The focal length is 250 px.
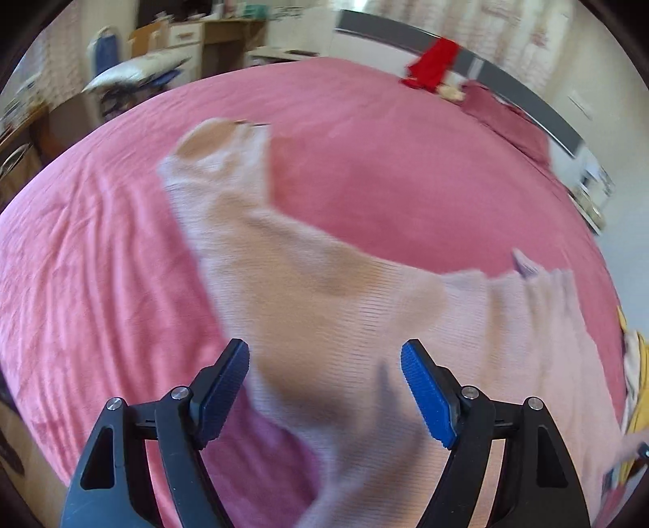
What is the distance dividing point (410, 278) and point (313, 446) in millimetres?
140

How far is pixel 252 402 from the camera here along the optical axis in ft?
0.43

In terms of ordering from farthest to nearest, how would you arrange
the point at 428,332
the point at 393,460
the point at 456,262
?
the point at 456,262 > the point at 428,332 > the point at 393,460

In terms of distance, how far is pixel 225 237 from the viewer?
0.538ft

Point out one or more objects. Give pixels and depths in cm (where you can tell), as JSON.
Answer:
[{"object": "white pillow", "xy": [134, 73]}, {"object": "red cloth", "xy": [429, 61]}, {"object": "dark pink pillow", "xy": [506, 118]}, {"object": "pink bed", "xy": [365, 162]}, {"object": "pale pink knit sweater", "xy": [333, 293], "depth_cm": 16.9}]

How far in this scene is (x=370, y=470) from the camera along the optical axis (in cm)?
11.0

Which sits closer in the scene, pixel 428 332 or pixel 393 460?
pixel 393 460

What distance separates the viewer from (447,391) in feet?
0.25

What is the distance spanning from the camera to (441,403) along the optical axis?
0.07 metres

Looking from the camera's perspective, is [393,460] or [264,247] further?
[264,247]

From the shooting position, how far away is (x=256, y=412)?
0.13m

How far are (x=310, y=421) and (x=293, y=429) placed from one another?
0.041 feet

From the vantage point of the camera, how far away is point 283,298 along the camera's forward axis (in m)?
0.15

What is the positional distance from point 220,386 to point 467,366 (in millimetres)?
160

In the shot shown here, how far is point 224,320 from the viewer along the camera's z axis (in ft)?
0.47

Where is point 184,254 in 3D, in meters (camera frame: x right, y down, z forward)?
(-0.113, -0.016, 0.179)

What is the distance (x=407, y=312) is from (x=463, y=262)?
0.358ft

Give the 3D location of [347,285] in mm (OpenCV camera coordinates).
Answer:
(16, 8, 174)
